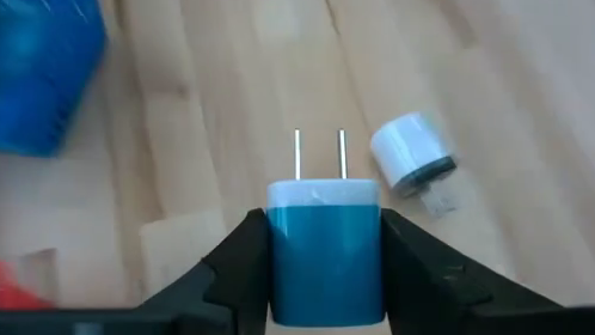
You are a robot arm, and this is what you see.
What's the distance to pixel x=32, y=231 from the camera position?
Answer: Its depth is about 19.2 cm.
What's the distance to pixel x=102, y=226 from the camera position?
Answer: Its depth is about 19.4 cm.
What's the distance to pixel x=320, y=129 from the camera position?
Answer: Its depth is about 21.4 cm.
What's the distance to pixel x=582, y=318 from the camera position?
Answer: Its depth is about 4.0 cm.
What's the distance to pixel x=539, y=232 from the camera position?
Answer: Its depth is about 19.7 cm.
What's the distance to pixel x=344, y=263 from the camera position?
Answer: Its depth is about 8.9 cm.
